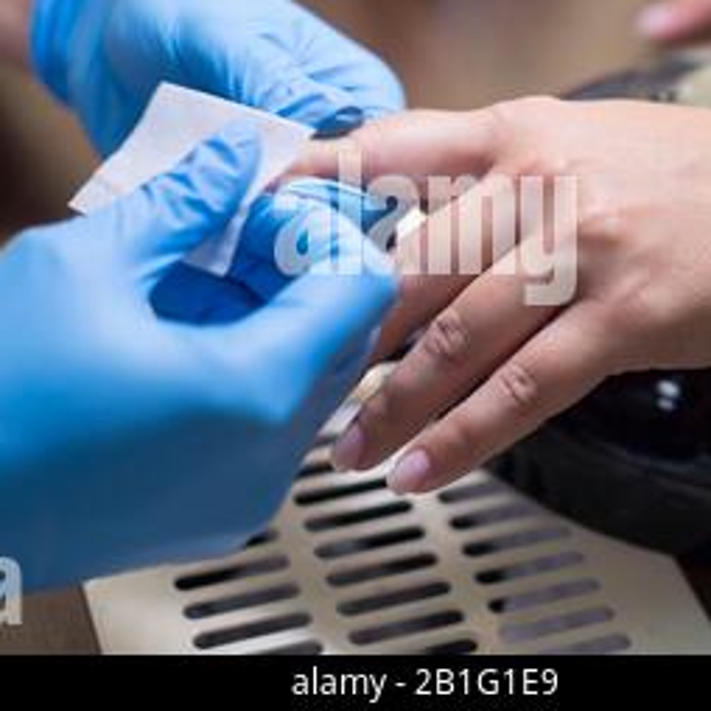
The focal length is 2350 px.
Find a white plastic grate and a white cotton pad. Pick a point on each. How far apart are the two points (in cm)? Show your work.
White plastic grate: pixel (407, 583), depth ≈ 69.6 cm
White cotton pad: pixel (177, 141), depth ≈ 66.9 cm
Difference in the image plane ≈ 14.5 cm
Depth difference = 69.6 − 66.9 = 2.7 cm
Straight-line distance = √(difference in the image plane² + depth difference²) = √(14.5² + 2.7²) = 14.7 cm
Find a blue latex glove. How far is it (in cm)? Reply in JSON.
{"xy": [183, 32], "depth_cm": 73.5}
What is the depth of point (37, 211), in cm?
80.7
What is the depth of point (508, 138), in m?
0.682
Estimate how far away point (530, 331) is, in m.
0.659
